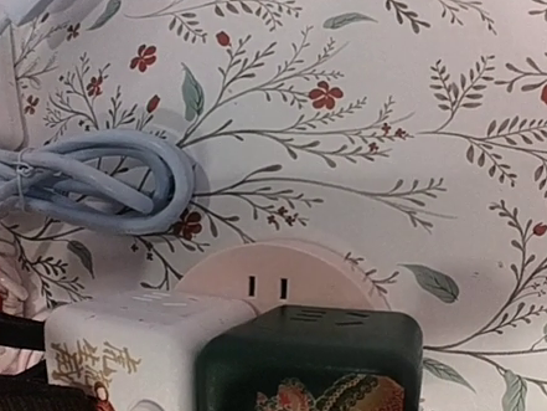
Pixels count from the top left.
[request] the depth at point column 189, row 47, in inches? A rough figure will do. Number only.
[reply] 8
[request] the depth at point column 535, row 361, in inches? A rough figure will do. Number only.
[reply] 6
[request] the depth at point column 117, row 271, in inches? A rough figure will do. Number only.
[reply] 8
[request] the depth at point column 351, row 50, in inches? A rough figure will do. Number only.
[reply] 7
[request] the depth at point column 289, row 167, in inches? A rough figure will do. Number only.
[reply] 7
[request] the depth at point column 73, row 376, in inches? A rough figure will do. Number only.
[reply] 4
